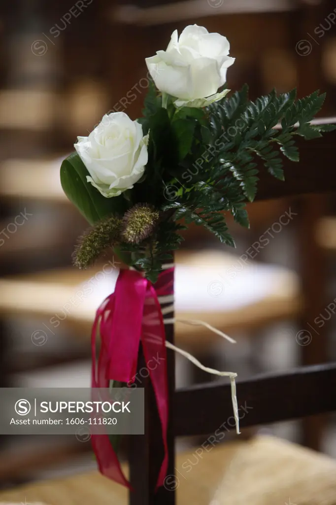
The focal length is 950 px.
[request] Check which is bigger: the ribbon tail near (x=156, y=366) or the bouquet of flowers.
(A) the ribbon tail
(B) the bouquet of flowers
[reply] B
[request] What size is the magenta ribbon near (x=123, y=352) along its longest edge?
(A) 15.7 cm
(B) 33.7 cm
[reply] A
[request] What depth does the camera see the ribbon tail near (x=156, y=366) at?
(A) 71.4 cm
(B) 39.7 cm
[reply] A
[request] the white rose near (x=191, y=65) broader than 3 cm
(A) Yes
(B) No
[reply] A
